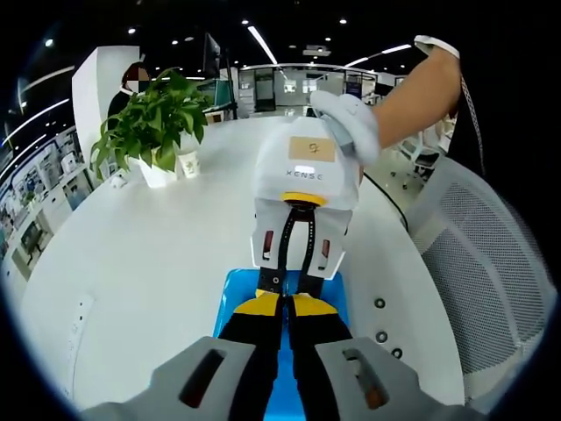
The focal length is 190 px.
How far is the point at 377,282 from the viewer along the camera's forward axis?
221 millimetres

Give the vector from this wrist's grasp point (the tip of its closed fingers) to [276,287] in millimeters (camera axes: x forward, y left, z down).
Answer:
(41, 10, 9)

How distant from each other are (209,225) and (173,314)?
18.2cm

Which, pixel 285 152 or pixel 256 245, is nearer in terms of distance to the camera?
pixel 285 152

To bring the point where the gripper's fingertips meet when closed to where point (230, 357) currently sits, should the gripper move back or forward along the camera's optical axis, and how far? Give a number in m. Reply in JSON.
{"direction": "back", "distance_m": 0.070}

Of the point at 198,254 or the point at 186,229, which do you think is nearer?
the point at 198,254

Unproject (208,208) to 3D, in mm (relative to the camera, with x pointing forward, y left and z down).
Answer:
(376, 162, -8)

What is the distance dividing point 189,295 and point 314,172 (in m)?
0.230

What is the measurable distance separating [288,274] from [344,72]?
21.108 feet

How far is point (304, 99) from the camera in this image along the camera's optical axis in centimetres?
509.1

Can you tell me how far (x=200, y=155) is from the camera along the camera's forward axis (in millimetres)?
682

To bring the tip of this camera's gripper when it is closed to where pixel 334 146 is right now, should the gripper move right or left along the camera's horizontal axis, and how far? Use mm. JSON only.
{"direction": "right", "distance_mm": 26}

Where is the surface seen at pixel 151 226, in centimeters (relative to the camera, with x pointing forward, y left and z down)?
(32.8, 28.9, 3.3)

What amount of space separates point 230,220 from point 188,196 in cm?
17.4

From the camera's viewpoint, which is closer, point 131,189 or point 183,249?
point 183,249

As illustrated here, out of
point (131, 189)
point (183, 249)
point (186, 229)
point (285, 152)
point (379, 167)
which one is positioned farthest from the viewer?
point (379, 167)

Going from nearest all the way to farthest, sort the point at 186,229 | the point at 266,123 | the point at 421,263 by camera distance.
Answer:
the point at 421,263, the point at 186,229, the point at 266,123

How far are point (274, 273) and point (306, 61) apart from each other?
20.969 ft

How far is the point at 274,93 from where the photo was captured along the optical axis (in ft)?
16.603

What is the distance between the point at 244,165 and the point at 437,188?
1.706ft

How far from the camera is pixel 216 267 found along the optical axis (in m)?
0.253

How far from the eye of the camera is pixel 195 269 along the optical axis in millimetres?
249

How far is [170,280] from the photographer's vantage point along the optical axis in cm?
22.9

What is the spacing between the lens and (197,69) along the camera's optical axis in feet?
13.078

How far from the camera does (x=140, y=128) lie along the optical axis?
321 millimetres

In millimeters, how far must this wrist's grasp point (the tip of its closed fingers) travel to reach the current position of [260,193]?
75

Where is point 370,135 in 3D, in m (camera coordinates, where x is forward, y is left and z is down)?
(0.099, -0.054, -0.048)
